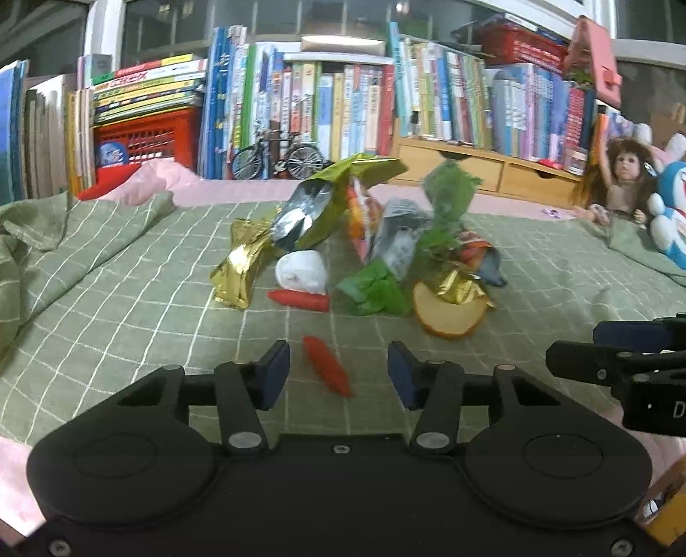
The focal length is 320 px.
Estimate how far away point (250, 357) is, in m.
0.178
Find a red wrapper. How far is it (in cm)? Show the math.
Location: (299, 298)
Edges: (267, 295), (329, 304)
Size in the image = √((329 − 267)² + (304 − 295)²) = 63 px
True size ≈ 4.5 cm
Depth = focal length × true size / size in the image = 320 × 4.5 / 63 = 22.9 cm
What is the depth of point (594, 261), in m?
0.354
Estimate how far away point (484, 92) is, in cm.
56.7
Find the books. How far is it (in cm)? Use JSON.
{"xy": [343, 107], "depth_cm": 55.5}
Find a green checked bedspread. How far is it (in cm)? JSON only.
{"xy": [128, 274], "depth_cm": 24.0}
